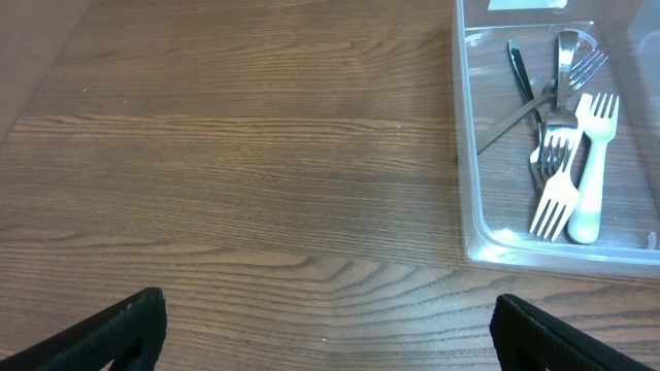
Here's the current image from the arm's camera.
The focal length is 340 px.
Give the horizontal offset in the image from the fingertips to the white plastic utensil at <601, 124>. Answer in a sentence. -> The left/right gap between the gripper fingers and the white plastic utensil at <601, 124> measures 26.6 cm to the right.
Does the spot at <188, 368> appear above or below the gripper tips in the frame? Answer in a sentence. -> In the frame, the spot at <188, 368> is below the gripper tips.
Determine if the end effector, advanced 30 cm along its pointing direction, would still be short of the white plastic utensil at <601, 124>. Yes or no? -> no
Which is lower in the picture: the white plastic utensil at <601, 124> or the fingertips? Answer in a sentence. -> In the picture, the fingertips appear lower than the white plastic utensil at <601, 124>.
